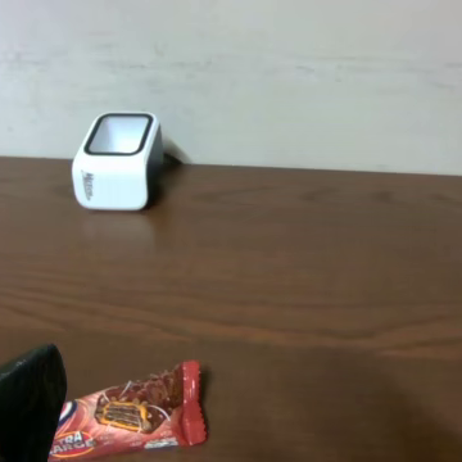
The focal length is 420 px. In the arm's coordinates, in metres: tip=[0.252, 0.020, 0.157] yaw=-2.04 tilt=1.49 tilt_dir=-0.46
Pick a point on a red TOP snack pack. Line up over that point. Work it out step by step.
Red TOP snack pack: at (137, 416)
Going straight down, the gripper lands: below the picture
Offset right in the picture ≈ -0.080 m
Offset up in the picture ≈ 0.094 m
Picture right, in the arm's axes = (cos(yaw), sin(yaw)) = (cos(-2.04), sin(-2.04)) = (-0.452, -0.892)
Picture up, in the arm's axes = (-sin(yaw), cos(yaw)) = (0.892, -0.452)
Move = offset right · picture right + offset up · picture up = -0.080 · (-0.452, -0.892) + 0.094 · (0.892, -0.452) = (0.120, 0.029) m
Target = tip + move = (0.252, 0.020) + (0.120, 0.029) = (0.372, 0.049) m
Distance to move = √(0.120² + 0.029²) = 0.123 m
Lined up to begin with (within 0.02 m)? 0.123 ≥ 0.02, so no
